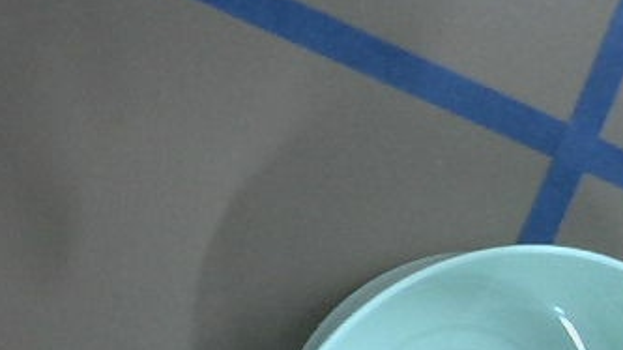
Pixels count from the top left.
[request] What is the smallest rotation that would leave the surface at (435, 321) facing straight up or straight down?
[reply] 13°.
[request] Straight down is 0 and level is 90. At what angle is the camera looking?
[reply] 12°.
